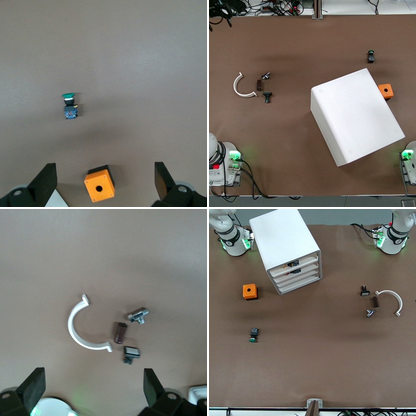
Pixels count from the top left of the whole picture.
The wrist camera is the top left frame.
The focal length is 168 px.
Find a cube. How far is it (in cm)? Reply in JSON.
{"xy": [99, 184], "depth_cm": 51.3}
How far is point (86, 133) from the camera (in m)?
0.549
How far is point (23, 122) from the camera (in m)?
0.552
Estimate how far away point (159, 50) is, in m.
0.500
